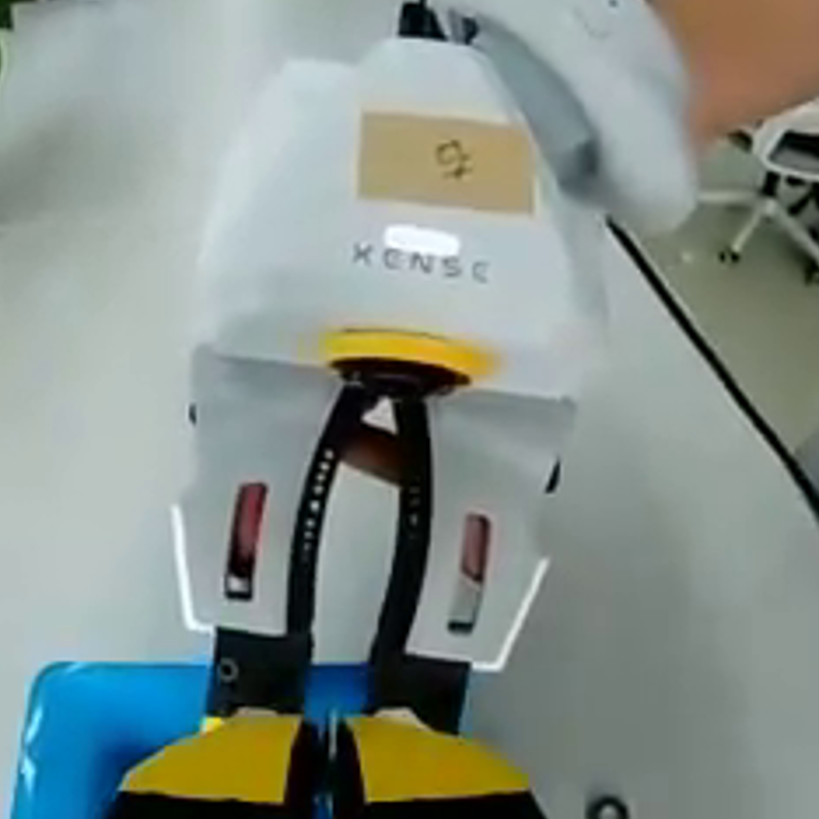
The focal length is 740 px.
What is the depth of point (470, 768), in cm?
9.1
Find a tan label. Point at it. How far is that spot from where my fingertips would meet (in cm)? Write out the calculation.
Where the fingertips would meet: at (339, 732), depth ≈ 11.6 cm
Tan label: at (418, 155), depth ≈ 10.1 cm
Forward = object depth − fingertip depth = 10.1 − 11.6 = -1.5 cm
Right of the fingertips ≈ 1.1 cm
Down from the fingertips ≈ -9.1 cm
Total distance = √(forward² + right² + down²) = √((-1.5)² + 1.1² + (-9.1)²) = 9.3 cm
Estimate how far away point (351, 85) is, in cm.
10.8
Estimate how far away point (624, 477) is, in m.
0.329
